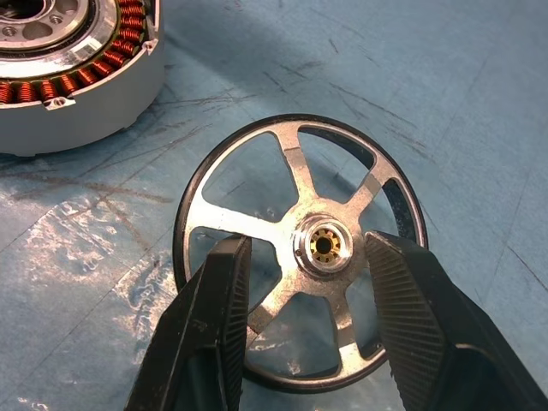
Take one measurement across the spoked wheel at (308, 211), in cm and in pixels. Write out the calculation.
Real size ≈ 8.3 cm
Endpoints: (248, 374), (341, 123)
Size in the image = √((341 − 248)² + (374 − 123)²) = 268 px
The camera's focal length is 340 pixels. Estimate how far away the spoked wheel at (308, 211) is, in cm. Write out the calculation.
Distance from the camera = focal length × real size / size in the image = 340 × 8.3 / 268 = 10.5 cm
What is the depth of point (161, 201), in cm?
12.5
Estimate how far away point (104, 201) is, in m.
0.121
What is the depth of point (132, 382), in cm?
10.1
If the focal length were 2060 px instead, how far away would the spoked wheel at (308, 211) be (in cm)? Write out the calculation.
Distance from the camera = focal length × real size / size in the image = 2060 × 8.3 / 268 = 63.8 cm
